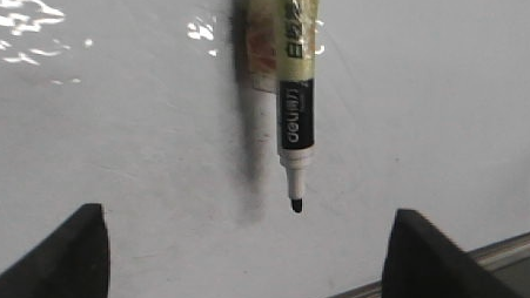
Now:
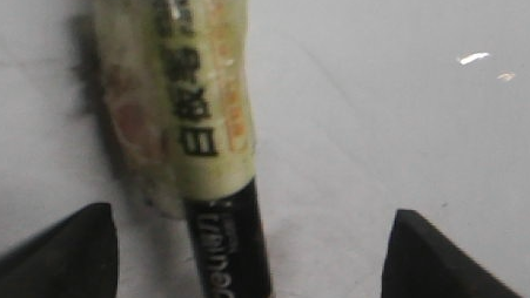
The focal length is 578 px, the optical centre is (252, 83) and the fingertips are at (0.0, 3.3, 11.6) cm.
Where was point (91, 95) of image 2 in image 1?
[234, 33]
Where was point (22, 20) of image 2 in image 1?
out of view
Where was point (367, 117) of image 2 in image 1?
[358, 87]
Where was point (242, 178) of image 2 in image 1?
[311, 73]
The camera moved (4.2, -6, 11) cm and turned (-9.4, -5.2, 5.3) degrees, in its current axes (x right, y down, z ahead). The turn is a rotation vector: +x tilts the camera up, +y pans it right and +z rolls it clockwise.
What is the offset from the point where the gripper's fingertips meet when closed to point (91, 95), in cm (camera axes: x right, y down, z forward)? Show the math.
Same point in image 1: (234, 33)
Lens distortion: small
Corrected for the turn = (234, 33) rotated by (9.4, 5.2, -5.3) degrees = (278, -65)
Parallax in x = 278 − 91 = 187 px
Pixels from centre = 278 − 252 = 26 px
Depth = (focal length × move right − pixels from centre × move ahead) / parallax = (578 × 4.2 − 26 × 11) / 187 = (2427.6 − 286) / 187 = 2141.6 / 187 = 11.5 cm
Right of the camera = (x − centre x) × depth / focal length = (91 − 252) × 11.5 / 578 = -3.2 cm
Down from the camera = (y − centre y) × depth / focal length = (95 − 83) × 11.5 / 578 = 0.2 cm
Offset = (right, down, depth) − fingertips = (-3.2, 0.2, 11.5) − (0.0, 3.3, 11.6) = (-3.2, -3.1, -0.1) cm
Would the fingertips close on that exact spot? no
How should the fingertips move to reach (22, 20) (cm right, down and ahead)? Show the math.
Same point in image 1: out of view, so can't triangulate
Depth by eye ≈ 10.4 cm
Right of the camera = (x − centre x) × depth / focal length = (22 − 252) × 10.4 / 578 = -4.1 cm
Down from the camera = (y − centre y) × depth / focal length = (20 − 83) × 10.4 / 578 = -1.1 cm
Offset = (right, down, depth) − fingertips = (-4.1, -1.1, 10.4) − (0.0, 3.3, 11.6) = (-4.1, -4.4, -1.2) cm
Would the fingertips close on that exact spot? no
